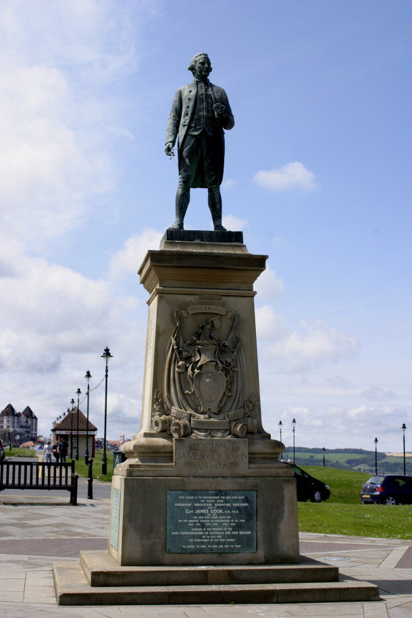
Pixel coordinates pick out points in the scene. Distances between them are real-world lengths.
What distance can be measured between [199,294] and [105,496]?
16524 millimetres

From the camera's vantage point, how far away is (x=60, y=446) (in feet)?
172

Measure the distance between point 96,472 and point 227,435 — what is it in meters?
33.6

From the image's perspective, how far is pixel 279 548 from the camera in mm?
8117

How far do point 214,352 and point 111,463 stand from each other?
47489 millimetres

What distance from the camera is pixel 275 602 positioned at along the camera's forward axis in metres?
7.27

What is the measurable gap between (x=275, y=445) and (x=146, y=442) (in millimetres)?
1544

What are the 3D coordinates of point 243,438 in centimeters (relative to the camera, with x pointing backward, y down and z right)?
(-839, 152, 44)

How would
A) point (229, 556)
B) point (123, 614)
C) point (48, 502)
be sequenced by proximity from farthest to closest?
point (48, 502)
point (229, 556)
point (123, 614)

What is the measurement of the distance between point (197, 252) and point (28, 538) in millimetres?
7172

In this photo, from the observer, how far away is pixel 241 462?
27.2 feet

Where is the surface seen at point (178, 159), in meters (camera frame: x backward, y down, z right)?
(-9.85, -2.06, -0.38)

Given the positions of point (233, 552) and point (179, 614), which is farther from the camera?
point (233, 552)

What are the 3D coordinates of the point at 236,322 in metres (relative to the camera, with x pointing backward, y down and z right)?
(-8.83, 0.17, 0.37)

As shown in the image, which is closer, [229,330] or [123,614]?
[123,614]

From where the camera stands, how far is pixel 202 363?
8570mm

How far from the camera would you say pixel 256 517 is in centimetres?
813

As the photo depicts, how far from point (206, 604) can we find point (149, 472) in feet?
5.11

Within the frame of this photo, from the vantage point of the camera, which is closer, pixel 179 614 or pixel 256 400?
pixel 179 614

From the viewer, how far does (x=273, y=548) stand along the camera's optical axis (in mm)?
8102

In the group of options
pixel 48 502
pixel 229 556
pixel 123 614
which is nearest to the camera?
pixel 123 614

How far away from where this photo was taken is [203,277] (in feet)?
29.1

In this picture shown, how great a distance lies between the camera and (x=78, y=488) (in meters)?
27.5
